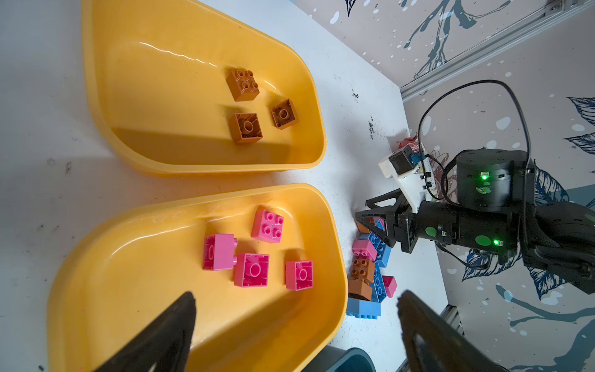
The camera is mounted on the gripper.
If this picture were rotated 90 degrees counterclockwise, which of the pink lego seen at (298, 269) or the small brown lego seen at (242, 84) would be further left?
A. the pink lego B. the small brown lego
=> B. the small brown lego
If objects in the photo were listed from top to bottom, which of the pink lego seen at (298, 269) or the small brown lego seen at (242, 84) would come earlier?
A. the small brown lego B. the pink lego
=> A. the small brown lego
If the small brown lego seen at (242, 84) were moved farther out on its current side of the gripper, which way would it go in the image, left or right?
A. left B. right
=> A. left
